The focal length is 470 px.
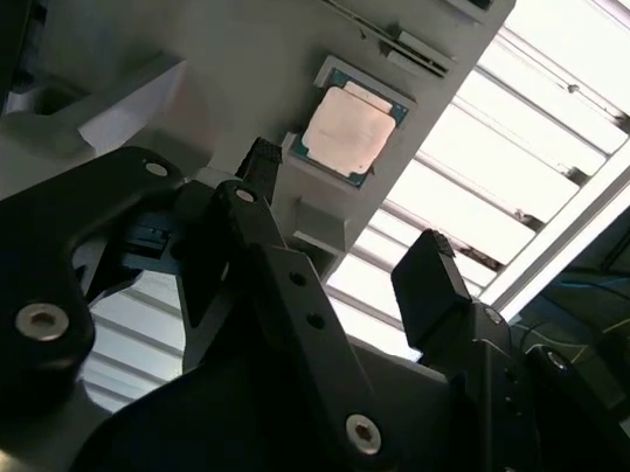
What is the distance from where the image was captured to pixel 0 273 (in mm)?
66

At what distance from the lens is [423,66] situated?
23.2 centimetres

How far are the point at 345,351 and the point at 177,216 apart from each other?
0.169 feet

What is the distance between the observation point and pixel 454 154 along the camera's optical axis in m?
0.285

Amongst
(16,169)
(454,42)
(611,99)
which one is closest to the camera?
(16,169)

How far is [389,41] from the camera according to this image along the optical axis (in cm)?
22.6

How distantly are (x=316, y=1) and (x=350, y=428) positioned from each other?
22.9 cm

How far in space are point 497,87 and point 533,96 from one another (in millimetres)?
23

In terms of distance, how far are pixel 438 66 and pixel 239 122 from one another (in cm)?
11.6

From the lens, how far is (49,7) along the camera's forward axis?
9.58 inches

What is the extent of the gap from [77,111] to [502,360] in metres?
0.157

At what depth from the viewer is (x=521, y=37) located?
25.0 centimetres

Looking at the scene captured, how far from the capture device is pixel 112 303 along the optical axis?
1.161ft

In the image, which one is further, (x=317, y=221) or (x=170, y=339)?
(x=170, y=339)

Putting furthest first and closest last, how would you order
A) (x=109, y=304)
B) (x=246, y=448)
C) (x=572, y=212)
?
(x=109, y=304) > (x=572, y=212) > (x=246, y=448)

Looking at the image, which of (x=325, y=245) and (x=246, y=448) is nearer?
(x=246, y=448)

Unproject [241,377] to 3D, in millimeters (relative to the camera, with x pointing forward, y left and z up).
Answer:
(76, 12, -23)

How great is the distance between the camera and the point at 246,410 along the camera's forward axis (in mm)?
71

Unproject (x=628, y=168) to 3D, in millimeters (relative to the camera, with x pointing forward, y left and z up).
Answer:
(285, -196, 42)

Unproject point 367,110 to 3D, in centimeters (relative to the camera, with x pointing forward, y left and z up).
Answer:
(25.1, -2.9, 6.8)

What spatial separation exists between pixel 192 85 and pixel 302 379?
0.231 m

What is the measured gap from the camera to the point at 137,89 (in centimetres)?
20.1

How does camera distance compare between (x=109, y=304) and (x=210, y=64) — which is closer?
(x=210, y=64)
